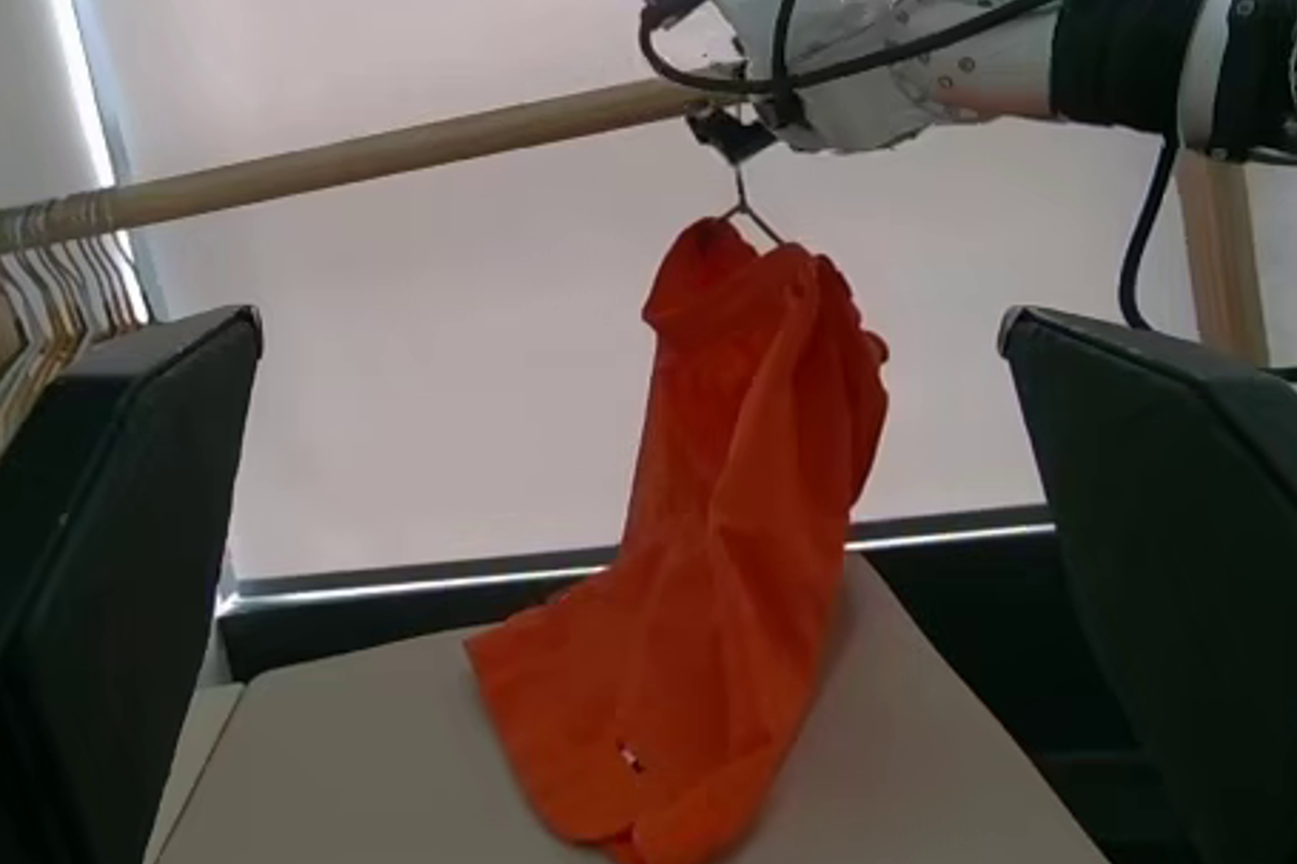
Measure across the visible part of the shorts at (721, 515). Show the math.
Physical size ≈ 29.2 cm
Edge pixels: (558, 837), (842, 281)
Apparent size = √((842 - 558)² + (837 - 281)²) = 624 px
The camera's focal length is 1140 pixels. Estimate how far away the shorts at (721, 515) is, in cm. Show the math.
Distance = focal length · physical size / apparent size = 1140 · 29.2 / 624 = 53.3 cm
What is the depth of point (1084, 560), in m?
0.093
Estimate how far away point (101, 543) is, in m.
0.069
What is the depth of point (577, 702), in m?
0.583
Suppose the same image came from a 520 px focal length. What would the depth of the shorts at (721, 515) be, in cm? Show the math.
Distance = focal length · physical size / apparent size = 520 · 29.2 / 624 = 24.3 cm
